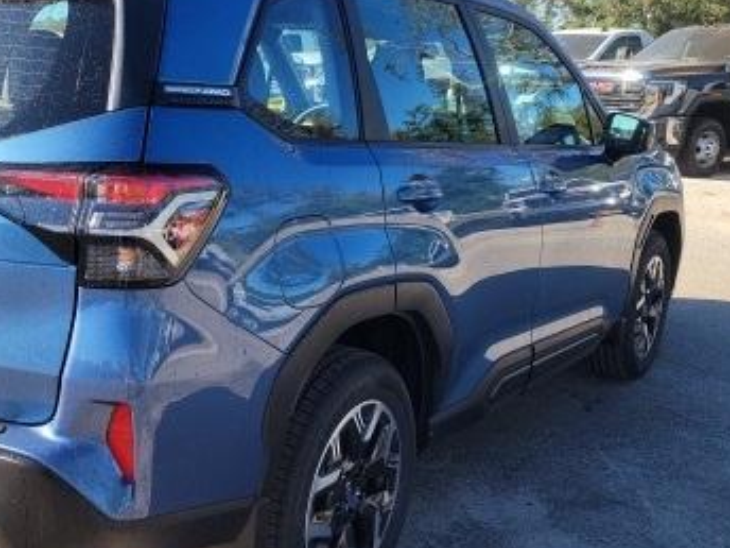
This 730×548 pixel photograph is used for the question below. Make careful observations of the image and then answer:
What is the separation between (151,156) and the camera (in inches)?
91.9

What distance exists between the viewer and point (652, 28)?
39.3 m

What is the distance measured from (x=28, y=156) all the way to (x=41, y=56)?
29cm

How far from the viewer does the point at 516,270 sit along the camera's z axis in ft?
12.8

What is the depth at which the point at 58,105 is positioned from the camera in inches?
93.1

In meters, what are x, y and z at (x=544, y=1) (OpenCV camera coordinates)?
(7.41, -11.37, 46.82)

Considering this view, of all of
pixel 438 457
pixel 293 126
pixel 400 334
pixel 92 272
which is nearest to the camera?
pixel 92 272

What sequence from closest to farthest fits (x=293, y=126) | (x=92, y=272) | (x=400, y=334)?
(x=92, y=272) → (x=293, y=126) → (x=400, y=334)

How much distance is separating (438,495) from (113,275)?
7.21 ft

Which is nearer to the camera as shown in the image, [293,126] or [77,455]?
[77,455]

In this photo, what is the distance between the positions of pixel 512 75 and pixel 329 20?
4.04 ft

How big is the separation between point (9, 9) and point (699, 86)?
13901 millimetres

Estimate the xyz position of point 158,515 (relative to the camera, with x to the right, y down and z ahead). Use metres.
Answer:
(-0.46, 0.53, 2.42)

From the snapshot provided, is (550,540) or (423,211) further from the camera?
(550,540)

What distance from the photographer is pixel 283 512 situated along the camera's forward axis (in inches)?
109

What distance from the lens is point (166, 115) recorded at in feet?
7.85

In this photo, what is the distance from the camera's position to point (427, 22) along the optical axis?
11.9 ft

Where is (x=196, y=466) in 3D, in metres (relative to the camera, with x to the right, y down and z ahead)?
(-0.38, 0.43, 2.48)

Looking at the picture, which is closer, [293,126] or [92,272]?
[92,272]

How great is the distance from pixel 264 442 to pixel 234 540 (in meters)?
0.26

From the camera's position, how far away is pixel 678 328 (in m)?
6.97

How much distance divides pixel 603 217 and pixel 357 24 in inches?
73.7

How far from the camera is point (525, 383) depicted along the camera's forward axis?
13.8 feet
